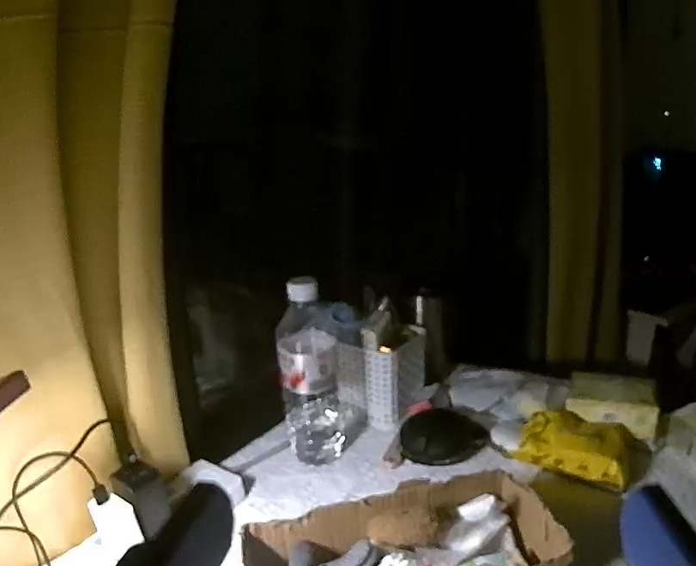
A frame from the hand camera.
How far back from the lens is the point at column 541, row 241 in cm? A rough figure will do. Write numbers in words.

One hundred centimetres.

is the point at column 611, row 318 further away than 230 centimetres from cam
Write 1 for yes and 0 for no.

0

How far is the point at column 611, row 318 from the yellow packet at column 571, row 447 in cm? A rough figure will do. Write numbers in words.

Sixty-seven centimetres.

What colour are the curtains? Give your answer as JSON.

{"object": "curtains", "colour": "yellow"}

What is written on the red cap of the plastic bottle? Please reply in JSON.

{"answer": null, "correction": "The cap of the plastic bottle is white, not red, and no writing can be made out on it."}

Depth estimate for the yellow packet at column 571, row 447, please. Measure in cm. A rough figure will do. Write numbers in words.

Fifty-three centimetres.

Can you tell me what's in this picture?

It shows a cluttered tabletop by a dark window with curtains, holding a clear plastic bottle, a white perforated basket, a round black object, a yellow packet and an open cardboard box of odds and ends, with chargers and cables at the left.

